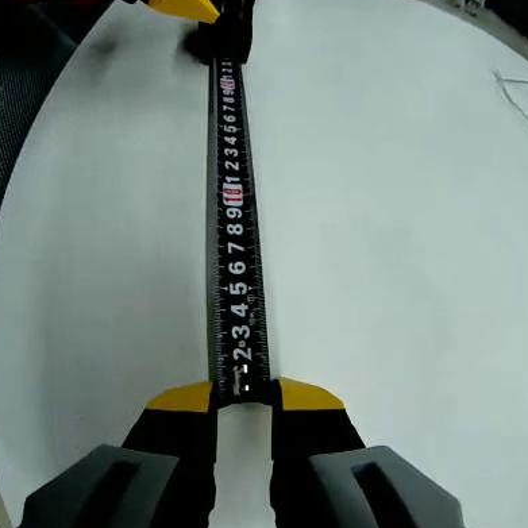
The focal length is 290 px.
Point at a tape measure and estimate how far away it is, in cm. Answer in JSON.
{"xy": [239, 372], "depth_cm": 10.5}
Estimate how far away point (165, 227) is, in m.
0.146
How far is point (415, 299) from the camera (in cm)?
13.3
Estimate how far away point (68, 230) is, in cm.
14.6
